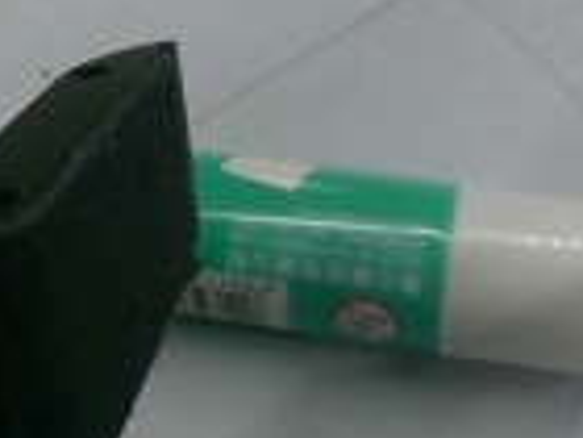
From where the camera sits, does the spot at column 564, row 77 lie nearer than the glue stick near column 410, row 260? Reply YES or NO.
NO
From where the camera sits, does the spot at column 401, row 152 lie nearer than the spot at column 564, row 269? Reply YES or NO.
NO
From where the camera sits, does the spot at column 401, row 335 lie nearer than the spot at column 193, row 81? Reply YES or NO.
YES
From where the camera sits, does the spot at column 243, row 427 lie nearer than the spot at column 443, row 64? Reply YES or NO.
YES
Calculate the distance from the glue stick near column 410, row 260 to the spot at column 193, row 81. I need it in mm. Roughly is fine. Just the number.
67
